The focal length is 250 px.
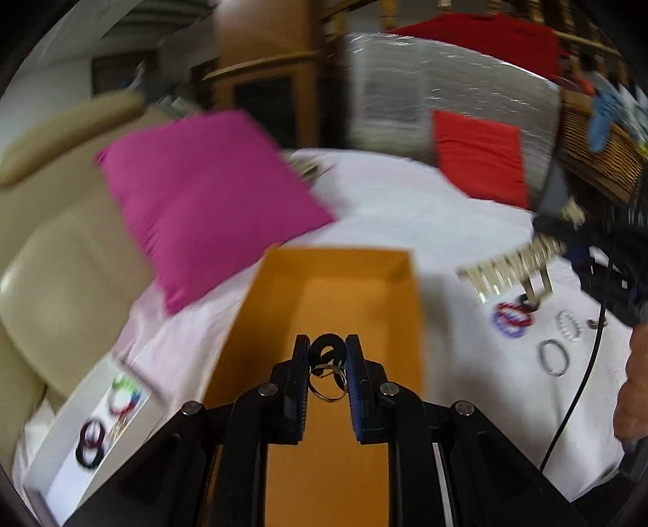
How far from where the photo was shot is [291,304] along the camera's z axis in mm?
347

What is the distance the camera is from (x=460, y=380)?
24.0 cm

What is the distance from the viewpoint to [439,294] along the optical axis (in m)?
0.346

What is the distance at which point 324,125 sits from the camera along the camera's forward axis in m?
0.888

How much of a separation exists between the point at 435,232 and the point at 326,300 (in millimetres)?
305

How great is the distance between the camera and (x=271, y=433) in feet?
0.223

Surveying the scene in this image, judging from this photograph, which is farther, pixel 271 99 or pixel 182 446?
pixel 271 99

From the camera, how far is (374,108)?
0.850 meters

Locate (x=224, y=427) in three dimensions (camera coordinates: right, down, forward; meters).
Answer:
(-0.033, 0.050, 0.068)

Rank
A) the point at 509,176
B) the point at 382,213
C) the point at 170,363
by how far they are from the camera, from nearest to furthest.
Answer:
the point at 170,363 < the point at 382,213 < the point at 509,176

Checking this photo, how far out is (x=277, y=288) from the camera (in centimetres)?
37.0

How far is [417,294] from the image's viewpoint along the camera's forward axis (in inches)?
10.35

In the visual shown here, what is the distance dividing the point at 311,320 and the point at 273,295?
0.075 metres

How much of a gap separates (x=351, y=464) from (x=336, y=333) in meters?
0.161

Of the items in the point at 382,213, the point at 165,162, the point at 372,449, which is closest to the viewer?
the point at 372,449

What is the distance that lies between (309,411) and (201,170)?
0.383 metres

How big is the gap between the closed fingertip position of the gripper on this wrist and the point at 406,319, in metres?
0.176

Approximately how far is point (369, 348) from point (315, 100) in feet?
2.733

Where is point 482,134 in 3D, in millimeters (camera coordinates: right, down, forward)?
(623, -564, 706)

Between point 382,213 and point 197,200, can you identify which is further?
point 382,213

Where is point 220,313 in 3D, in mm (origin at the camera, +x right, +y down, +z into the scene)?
(-152, 52, 347)

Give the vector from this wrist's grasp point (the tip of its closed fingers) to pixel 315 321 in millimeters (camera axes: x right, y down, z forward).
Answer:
(-9, 21, 191)

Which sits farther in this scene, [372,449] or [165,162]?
[165,162]

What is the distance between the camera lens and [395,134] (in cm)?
90.6

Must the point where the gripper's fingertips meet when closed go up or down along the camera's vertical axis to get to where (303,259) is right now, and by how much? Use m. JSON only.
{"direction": "up", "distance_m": 0.061}

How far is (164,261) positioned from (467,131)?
3.450 ft

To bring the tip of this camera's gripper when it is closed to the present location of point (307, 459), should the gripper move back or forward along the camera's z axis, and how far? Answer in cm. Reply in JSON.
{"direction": "forward", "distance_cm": 6.7}
